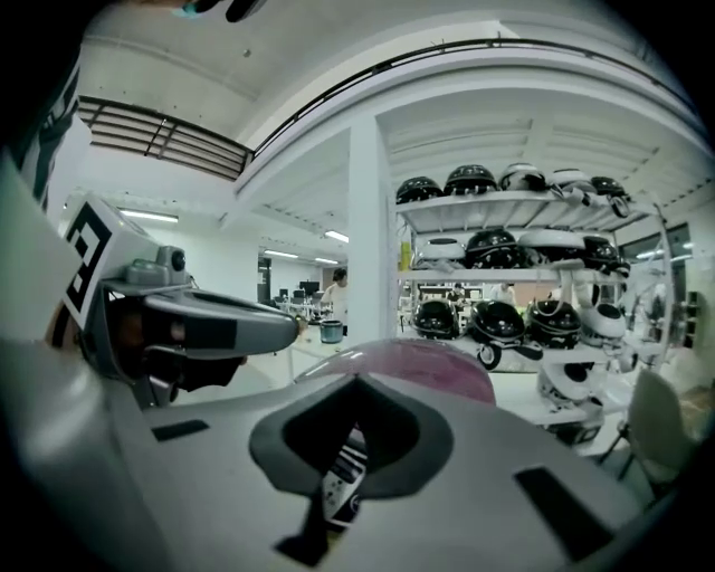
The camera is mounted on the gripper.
Input: Distance from camera: which is greater, point (280, 242) or point (245, 254)?
A. point (280, 242)
B. point (245, 254)
Output: A
Input: I need to know: is point (313, 254) over 9.2 meters from the camera?
A. Yes
B. No
Output: B
Input: Could you figure out which of point (495, 172) and point (257, 213) is farther away?
A. point (257, 213)
B. point (495, 172)
Output: A
Input: Length of the straight line joining point (280, 242) and point (257, 213)?
A. 2.55 meters
B. 0.34 meters
C. 0.67 meters
D. 1.30 meters
Output: A
Input: Roughly how far is point (245, 254) from point (495, 172) in the actual scene?
A. 1.31 meters
B. 5.10 meters
C. 2.58 meters
D. 10.06 meters
Output: B
Input: Find the distance between point (474, 285) and the camera.
A. 8.85 meters
B. 16.39 meters
C. 4.78 meters
D. 30.36 meters
Output: C
